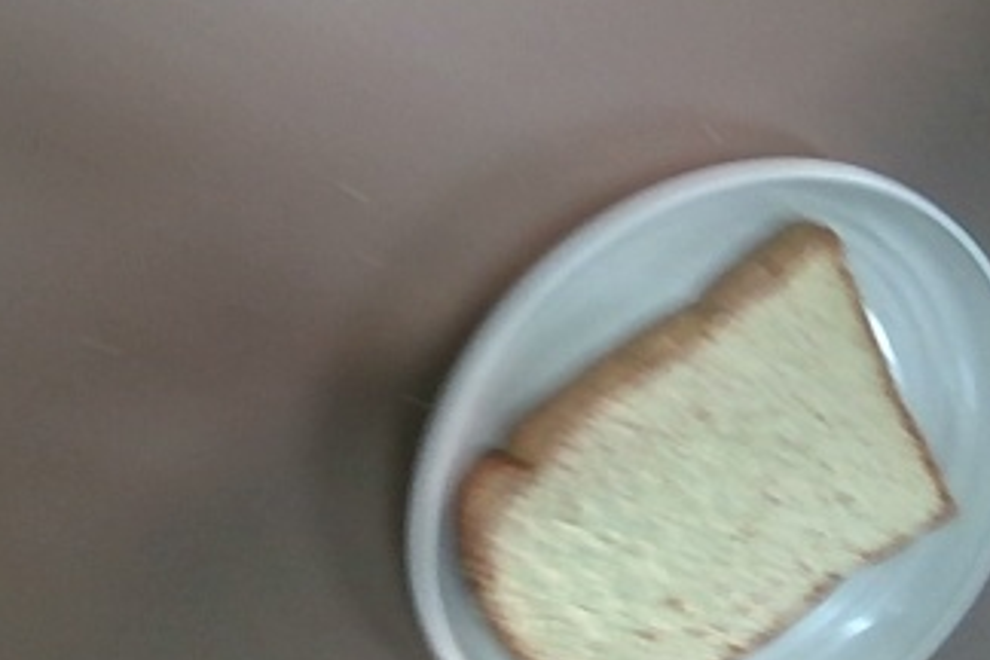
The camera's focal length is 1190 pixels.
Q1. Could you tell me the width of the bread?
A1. about 14.6 cm

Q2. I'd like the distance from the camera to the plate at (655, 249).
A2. about 33.9 cm

